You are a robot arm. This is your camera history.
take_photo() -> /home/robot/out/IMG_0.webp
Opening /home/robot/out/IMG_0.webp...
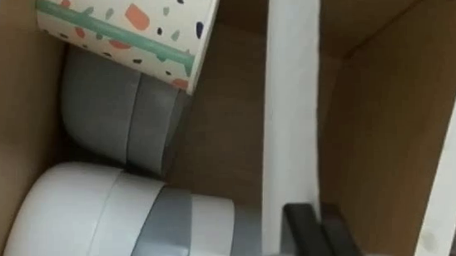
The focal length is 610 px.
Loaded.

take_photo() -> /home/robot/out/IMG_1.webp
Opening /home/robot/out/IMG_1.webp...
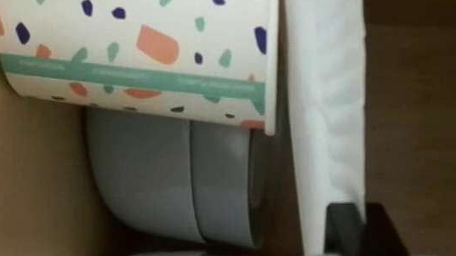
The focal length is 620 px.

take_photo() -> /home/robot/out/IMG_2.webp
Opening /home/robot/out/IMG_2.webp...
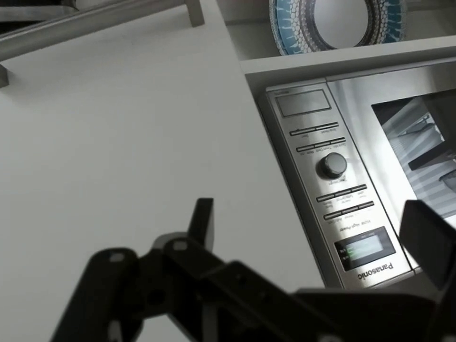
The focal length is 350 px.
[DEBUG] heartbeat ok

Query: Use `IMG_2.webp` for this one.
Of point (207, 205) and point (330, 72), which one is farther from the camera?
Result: point (330, 72)
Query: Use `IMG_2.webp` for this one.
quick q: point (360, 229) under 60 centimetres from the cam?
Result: yes
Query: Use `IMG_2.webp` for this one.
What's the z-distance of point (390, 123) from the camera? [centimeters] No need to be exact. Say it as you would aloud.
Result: forty-six centimetres
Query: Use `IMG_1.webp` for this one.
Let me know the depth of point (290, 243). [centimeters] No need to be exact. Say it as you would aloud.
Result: forty-seven centimetres
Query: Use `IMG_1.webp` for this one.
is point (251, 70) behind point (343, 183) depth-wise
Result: yes
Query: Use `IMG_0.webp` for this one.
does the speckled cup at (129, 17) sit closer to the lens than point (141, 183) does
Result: yes
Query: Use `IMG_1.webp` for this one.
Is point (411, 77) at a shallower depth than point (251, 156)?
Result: no
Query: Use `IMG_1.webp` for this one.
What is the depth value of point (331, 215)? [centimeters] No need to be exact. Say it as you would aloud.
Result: sixteen centimetres
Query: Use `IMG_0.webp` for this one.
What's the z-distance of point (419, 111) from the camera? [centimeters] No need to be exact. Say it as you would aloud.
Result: forty centimetres
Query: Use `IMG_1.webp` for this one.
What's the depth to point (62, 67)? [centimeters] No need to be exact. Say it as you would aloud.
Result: twenty-five centimetres
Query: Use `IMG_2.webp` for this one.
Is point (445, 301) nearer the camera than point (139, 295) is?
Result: yes
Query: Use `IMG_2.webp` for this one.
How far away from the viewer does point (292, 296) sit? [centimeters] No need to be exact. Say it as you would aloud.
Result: eight centimetres
